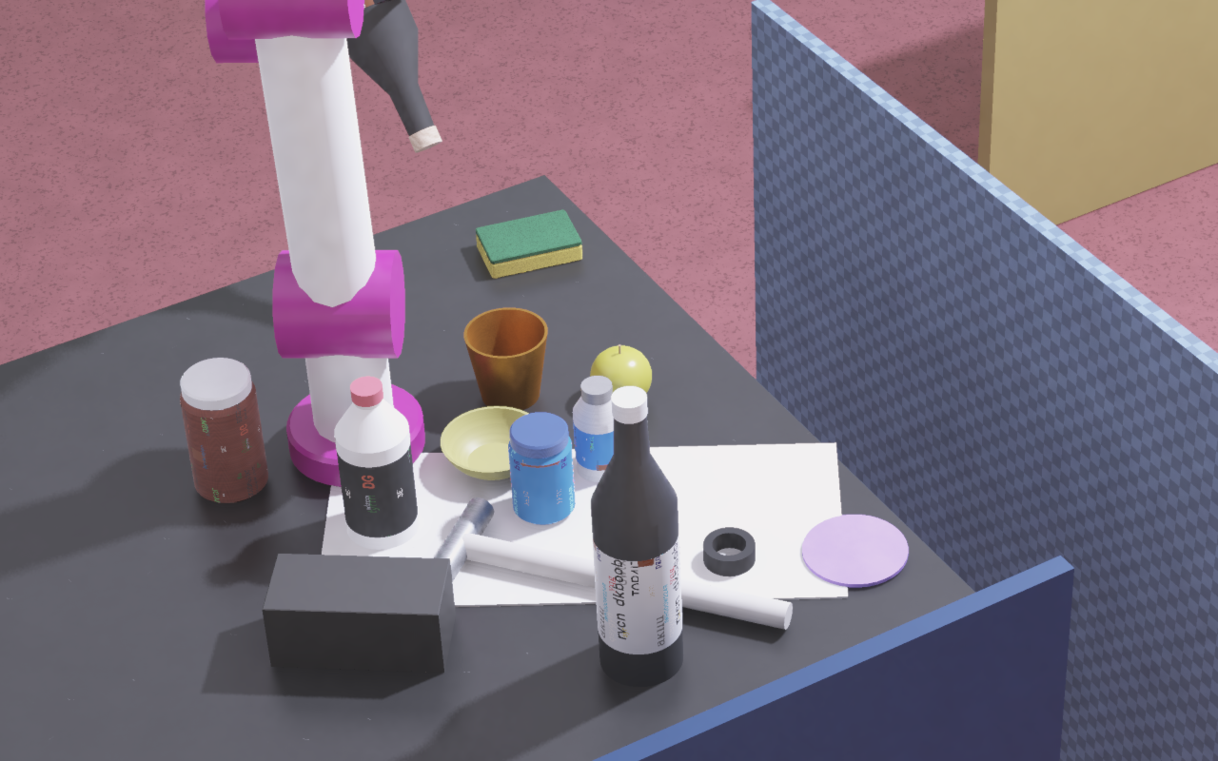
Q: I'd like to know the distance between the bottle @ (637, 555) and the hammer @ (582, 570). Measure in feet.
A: 0.6 ft.
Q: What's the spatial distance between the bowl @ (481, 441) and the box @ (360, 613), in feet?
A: 1.1 ft.
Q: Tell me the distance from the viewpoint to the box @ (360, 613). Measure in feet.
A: 8.4 ft.
